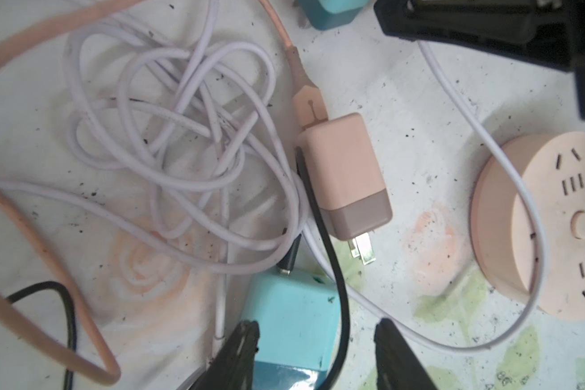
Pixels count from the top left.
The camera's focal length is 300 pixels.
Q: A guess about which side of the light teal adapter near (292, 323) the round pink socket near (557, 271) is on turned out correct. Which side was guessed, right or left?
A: right
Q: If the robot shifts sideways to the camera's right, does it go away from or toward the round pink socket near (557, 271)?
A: toward
